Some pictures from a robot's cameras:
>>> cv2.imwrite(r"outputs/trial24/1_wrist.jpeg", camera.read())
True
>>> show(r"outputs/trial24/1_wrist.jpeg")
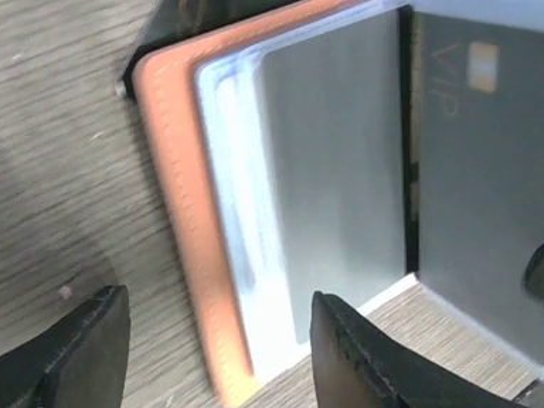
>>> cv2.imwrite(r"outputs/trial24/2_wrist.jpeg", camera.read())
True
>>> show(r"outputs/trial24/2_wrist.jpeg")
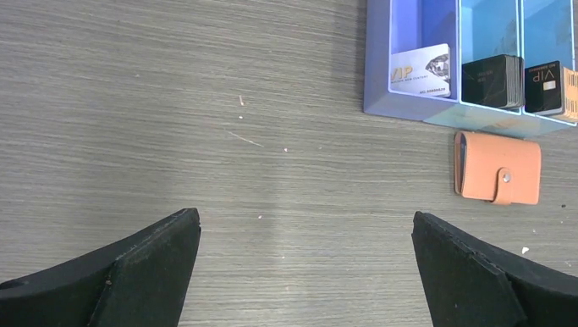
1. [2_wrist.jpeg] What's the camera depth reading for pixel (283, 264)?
roughly 359mm
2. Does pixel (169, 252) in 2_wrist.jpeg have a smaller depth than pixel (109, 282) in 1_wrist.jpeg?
yes
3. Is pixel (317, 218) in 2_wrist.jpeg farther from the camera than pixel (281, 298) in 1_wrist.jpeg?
yes
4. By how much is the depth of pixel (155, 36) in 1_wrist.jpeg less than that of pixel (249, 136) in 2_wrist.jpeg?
239mm
